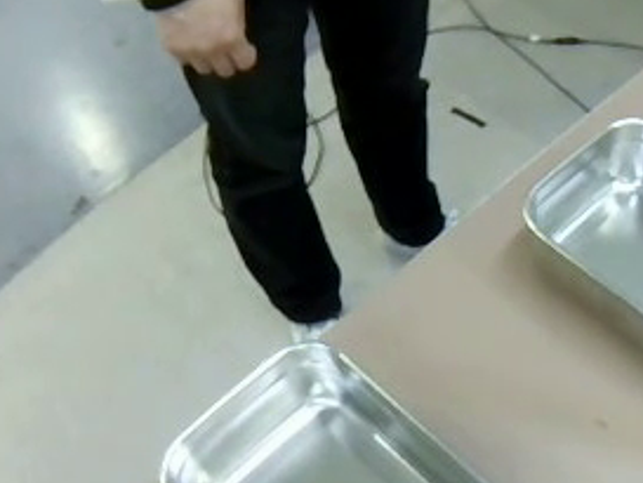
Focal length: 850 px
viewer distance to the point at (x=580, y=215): 0.556 m
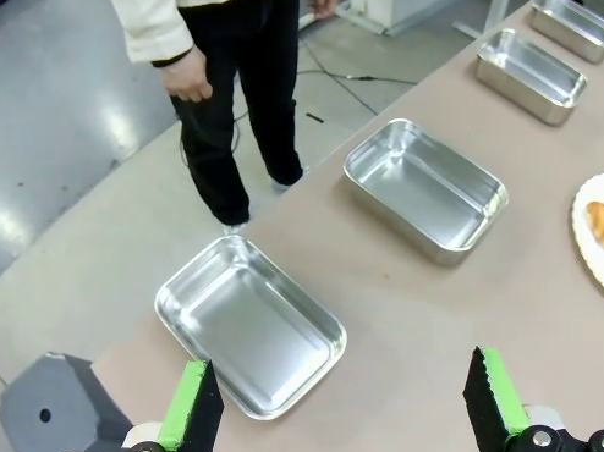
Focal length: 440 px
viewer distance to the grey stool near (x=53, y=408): 0.846 m
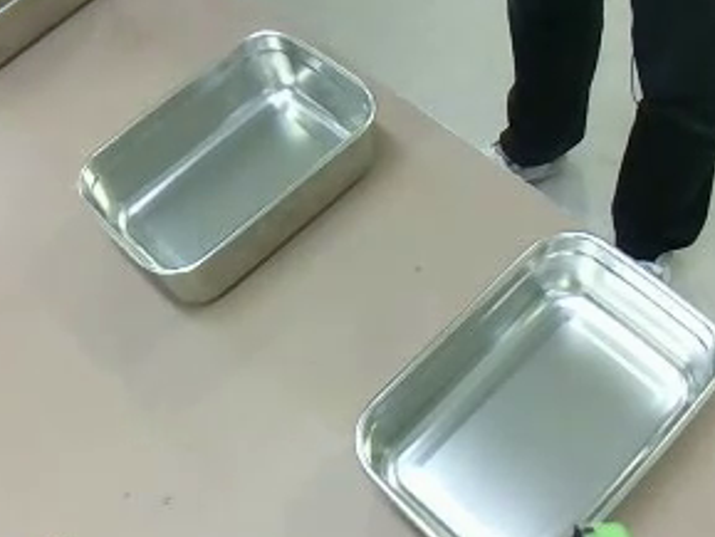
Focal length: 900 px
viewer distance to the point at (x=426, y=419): 0.493 m
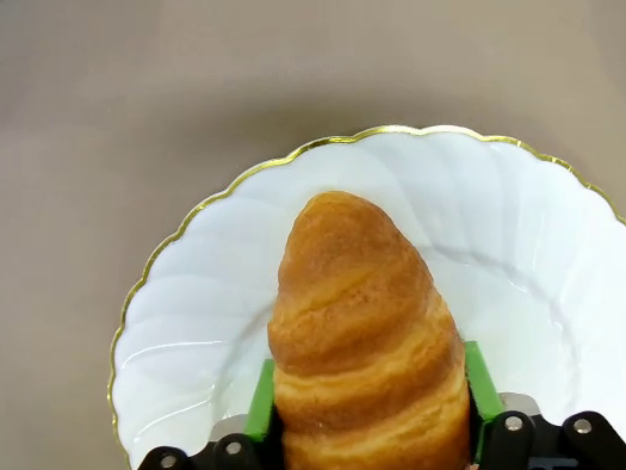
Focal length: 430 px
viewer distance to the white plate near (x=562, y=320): 0.136 m
